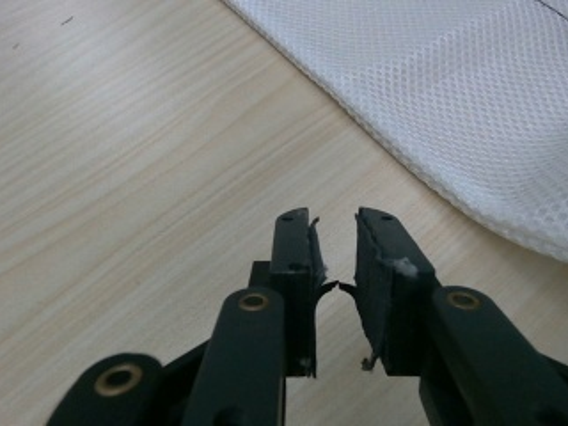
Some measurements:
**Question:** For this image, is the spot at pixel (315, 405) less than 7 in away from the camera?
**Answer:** Yes.

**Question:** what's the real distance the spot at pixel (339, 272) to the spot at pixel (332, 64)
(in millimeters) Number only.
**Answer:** 111

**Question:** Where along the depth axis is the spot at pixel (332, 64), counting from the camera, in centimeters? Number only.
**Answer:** 19.8

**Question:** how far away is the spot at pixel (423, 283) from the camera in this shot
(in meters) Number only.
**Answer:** 0.071

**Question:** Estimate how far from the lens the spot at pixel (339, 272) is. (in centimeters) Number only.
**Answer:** 15.1

